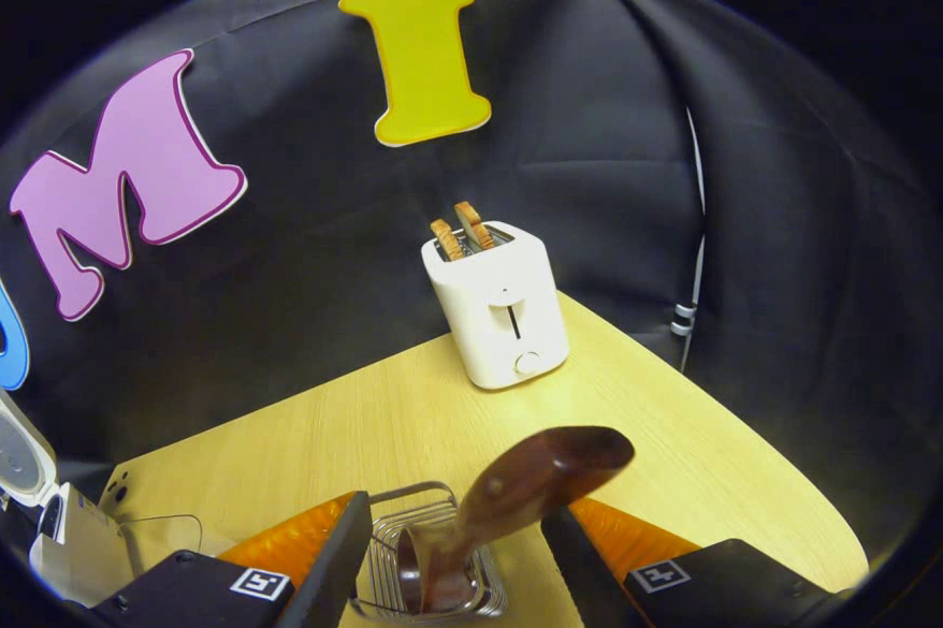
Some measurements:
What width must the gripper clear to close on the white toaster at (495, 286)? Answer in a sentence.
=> The white toaster at (495, 286) measures 11.4 cm across.
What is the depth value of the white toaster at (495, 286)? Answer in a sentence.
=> The image puts the white toaster at (495, 286) at a depth of 30.9 cm.
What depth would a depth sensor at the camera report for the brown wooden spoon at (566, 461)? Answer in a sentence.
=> The distance from the camera to the brown wooden spoon at (566, 461) is 7.1 cm.
